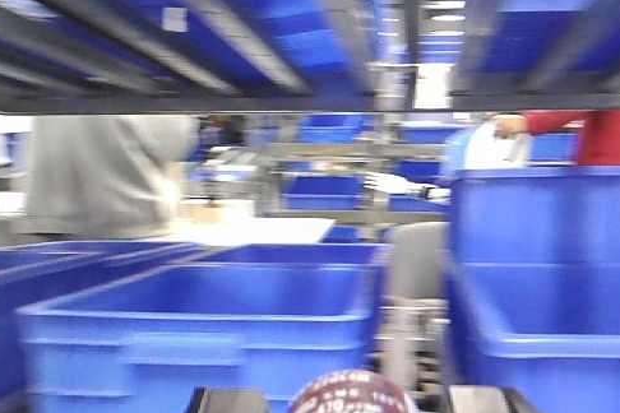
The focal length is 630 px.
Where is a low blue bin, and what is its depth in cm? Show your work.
Position in the image: (550, 213)
Edge pixels: (567, 166), (567, 261)
Size in the image = 261 − 166 = 95 px
True size ≈ 13.9 cm
Depth = focal length × true size / size in the image = 630 × 13.9 / 95 = 92.2 cm
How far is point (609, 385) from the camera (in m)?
0.516
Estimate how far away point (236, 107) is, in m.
1.026
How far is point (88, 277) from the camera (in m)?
1.000
